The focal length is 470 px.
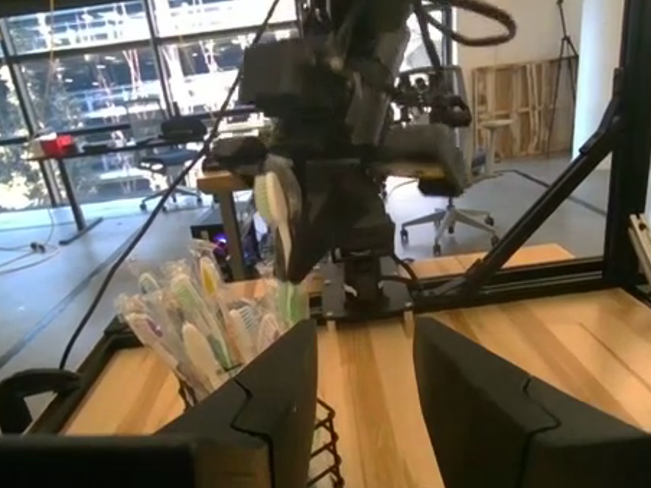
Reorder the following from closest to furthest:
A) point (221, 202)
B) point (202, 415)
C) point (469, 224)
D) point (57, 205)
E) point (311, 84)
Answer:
point (202, 415) → point (311, 84) → point (221, 202) → point (469, 224) → point (57, 205)

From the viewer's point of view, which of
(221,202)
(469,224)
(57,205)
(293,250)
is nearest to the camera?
(293,250)

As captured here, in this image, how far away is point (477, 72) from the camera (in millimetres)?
4297

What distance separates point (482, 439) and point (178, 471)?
52 mm

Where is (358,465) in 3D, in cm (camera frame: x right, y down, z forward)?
(3.0, 19.9, 41.6)

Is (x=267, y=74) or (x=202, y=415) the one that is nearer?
(x=202, y=415)

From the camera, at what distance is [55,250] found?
13.317 ft

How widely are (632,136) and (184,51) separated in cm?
425.3

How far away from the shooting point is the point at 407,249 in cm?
310.5

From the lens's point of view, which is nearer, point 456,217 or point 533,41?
point 456,217

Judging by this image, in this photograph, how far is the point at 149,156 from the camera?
171.92 inches

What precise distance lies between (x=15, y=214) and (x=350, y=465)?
16.940ft

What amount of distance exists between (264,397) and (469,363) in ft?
0.119

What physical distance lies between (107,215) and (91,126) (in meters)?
0.878

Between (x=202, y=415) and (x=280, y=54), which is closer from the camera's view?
(x=202, y=415)

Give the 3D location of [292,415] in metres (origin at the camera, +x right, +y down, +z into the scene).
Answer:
(-0.005, 0.025, 0.068)

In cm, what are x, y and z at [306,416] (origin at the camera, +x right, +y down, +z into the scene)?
(-0.3, 3.1, 8.3)

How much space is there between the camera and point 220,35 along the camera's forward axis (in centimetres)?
414.2

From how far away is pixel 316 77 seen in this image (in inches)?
10.32

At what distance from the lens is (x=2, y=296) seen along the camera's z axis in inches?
126.79

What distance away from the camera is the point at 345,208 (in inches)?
12.12

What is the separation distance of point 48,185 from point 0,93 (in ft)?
2.969

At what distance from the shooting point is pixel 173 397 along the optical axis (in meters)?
0.543
